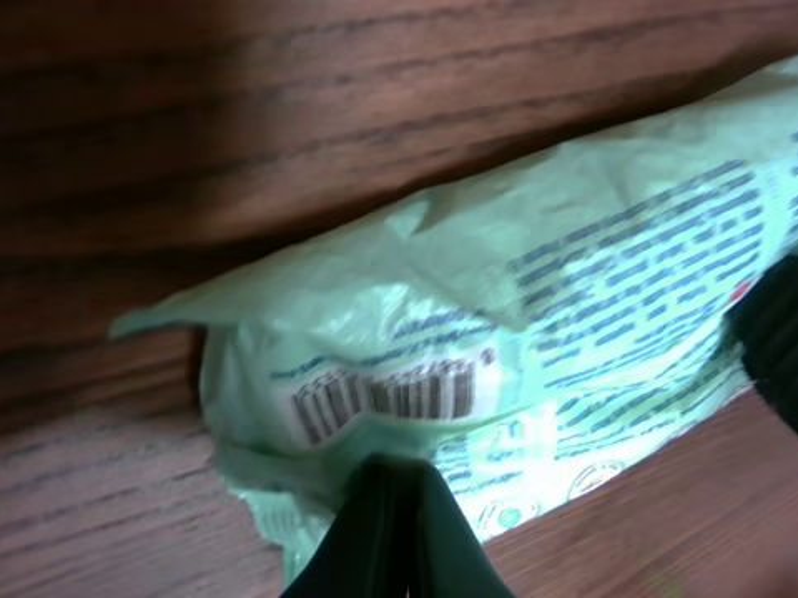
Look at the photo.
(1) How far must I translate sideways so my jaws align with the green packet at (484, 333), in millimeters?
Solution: Right: 12 millimeters
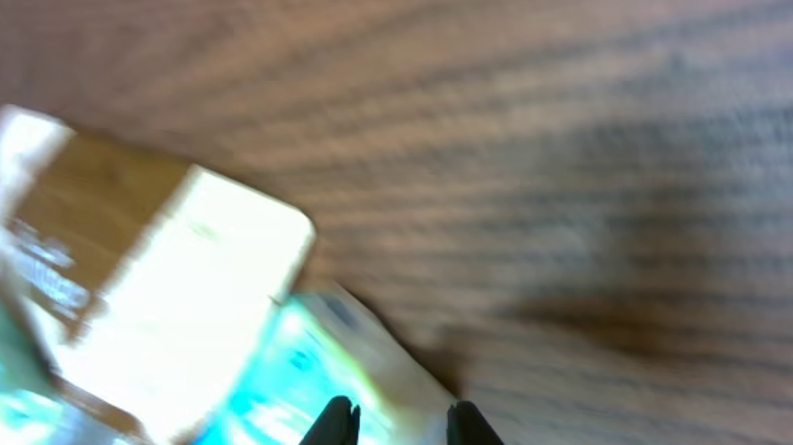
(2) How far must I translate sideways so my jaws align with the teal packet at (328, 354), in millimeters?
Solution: Left: 23 millimeters
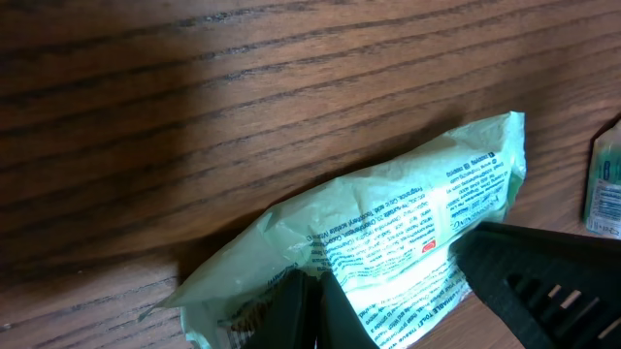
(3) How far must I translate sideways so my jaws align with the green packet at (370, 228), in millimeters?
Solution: Right: 18 millimeters
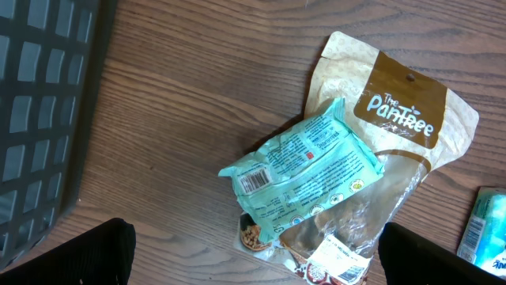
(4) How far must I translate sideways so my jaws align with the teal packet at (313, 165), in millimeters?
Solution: Right: 50 millimeters
